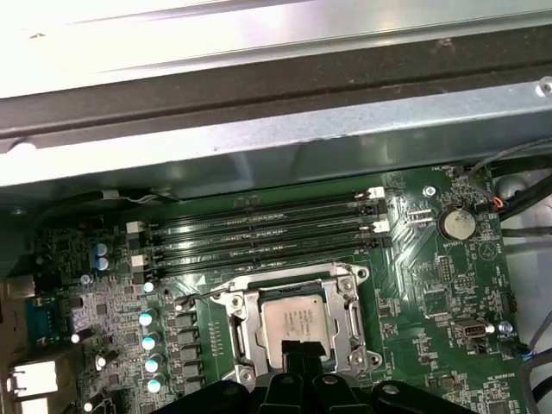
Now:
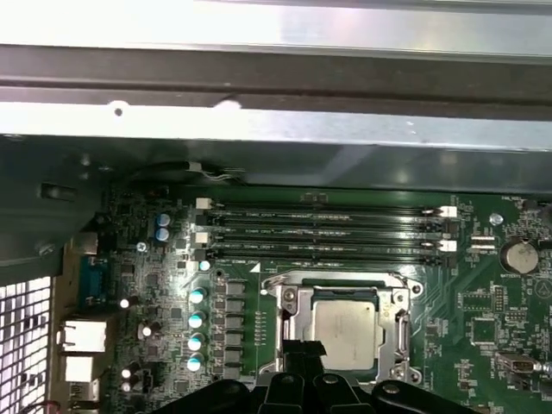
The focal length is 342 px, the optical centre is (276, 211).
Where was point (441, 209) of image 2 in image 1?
[369, 191]
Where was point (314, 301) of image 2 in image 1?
[261, 303]
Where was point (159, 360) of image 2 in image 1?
[122, 387]
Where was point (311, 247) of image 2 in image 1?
[251, 250]
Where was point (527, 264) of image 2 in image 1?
[465, 230]
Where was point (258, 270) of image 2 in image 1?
[203, 282]
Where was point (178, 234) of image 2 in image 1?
[120, 260]
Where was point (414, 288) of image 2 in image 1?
[360, 273]
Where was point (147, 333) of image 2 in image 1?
[102, 363]
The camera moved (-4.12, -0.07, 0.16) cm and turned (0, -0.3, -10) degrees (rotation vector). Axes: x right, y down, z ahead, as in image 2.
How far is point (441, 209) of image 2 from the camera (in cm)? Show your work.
Same point in image 1: (369, 191)
Lens distortion: small
Corrected for the turn = (369, 191) rotated by (0, 0.3, 10) degrees = (373, 208)
Parallax in x = 373 − 441 = -68 px
Pixels from centre = 373 − 276 = 97 px
Depth = (focal length × move right − pixels from centre × move ahead) ÷ parallax = (342 × (-4.12) − 97 × 0.16) ÷ (-68) = (-1409.04 − 15.52) ÷ (-68) = -1424.56 ÷ (-68) = 20.9 cm
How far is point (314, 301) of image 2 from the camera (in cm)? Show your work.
Same point in image 1: (261, 303)
Lens distortion: small
Corrected for the turn = (261, 303) rotated by (0, 0.3, 10) degrees = (247, 299)
Parallax in x = 247 − 314 = -67 px
Pixels from centre = 247 − 276 = -29 px
Depth = (focal length × move right − pixels from centre × move ahead) ÷ parallax = (342 × (-4.12) − (-29) × 0.16) ÷ (-67) = (-1409.04 − (-4.64)) ÷ (-67) = -1404.4 ÷ (-67) = 21.0 cm
